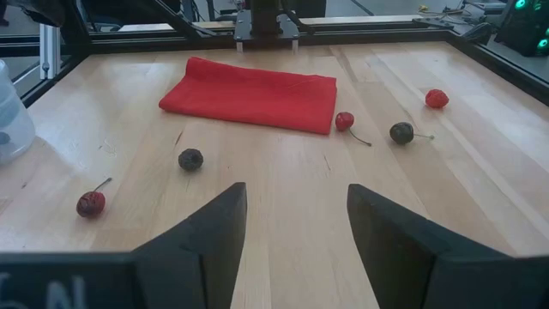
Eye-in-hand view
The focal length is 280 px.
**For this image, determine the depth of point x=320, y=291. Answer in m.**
I'd estimate 0.196 m.

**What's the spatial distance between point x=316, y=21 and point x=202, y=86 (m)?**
Just about 0.370 m.

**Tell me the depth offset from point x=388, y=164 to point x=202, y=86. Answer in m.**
By about 0.112 m.

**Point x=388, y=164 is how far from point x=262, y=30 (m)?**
Roughly 0.381 m in a straight line.

